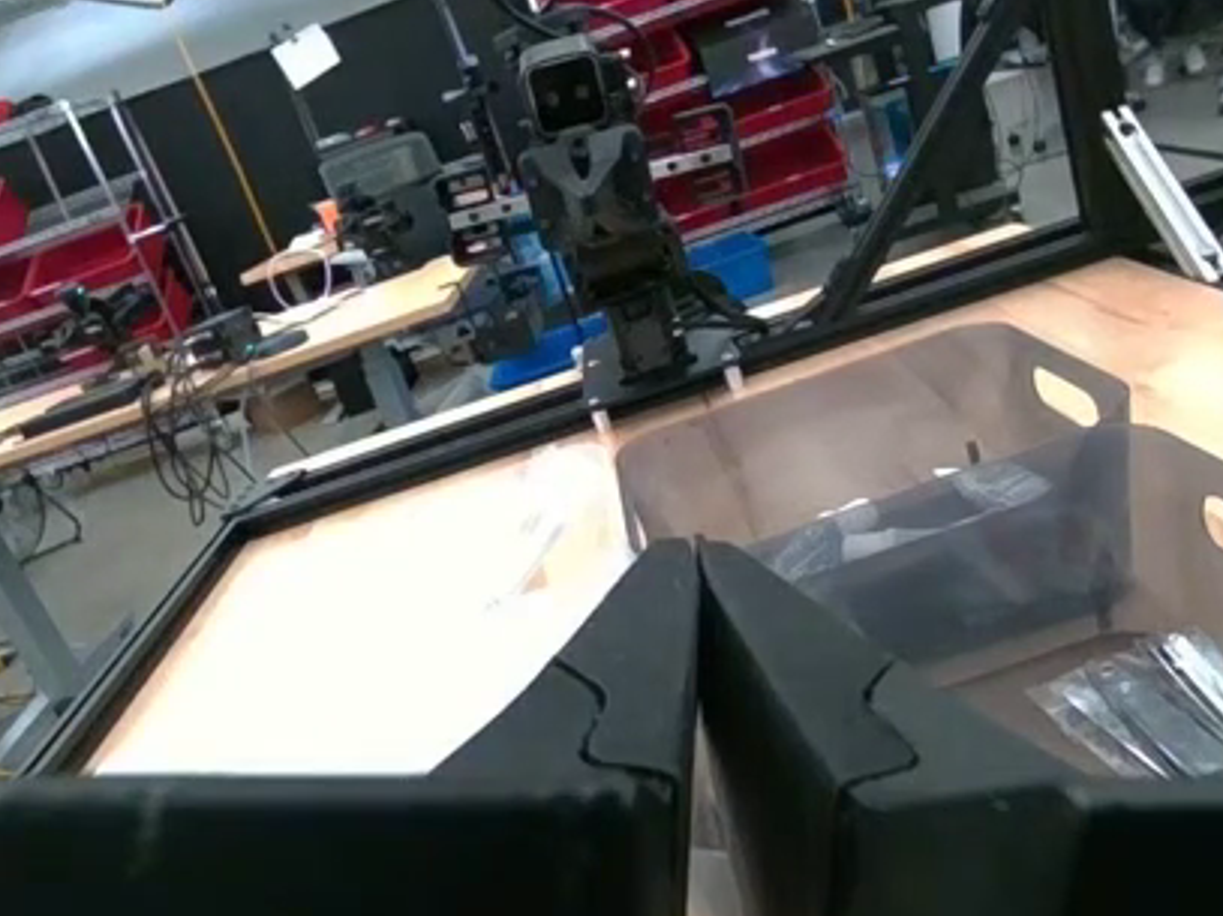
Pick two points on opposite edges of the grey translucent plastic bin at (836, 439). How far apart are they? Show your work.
Physical span ≈ 20.5 cm
Opposite edges: (628, 506), (1080, 360)
Span in pixels = √((1080 − 628)² + (506 − 360)²) = 475 px
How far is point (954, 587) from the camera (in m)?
0.350
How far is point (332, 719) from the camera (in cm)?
49.1
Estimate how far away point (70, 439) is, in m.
2.130
